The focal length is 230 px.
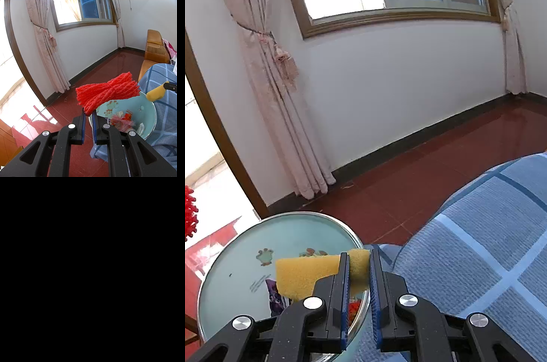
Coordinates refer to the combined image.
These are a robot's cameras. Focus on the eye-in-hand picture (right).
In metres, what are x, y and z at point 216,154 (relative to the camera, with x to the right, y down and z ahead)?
(-1.808, -0.368, 2.371)

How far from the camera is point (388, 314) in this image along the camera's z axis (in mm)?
69

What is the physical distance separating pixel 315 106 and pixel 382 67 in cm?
45.0

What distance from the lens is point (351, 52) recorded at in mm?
1078

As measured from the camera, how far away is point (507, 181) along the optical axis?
0.245 m

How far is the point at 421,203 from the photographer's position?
1160 mm

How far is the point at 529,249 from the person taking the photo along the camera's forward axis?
0.565 ft

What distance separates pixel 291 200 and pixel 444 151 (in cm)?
103.4

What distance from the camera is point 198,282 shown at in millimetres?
969

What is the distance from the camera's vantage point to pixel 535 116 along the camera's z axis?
1.735 metres

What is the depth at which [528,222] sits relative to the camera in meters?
0.195

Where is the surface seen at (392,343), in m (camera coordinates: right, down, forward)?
(0.009, 0.051, 0.060)

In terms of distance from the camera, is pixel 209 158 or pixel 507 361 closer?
pixel 507 361

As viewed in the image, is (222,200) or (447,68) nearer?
(447,68)

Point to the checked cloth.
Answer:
[546,254]

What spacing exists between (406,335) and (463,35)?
1.917m

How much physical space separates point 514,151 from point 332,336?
1696mm

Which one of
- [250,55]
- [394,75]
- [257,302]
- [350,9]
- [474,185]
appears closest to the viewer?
[474,185]
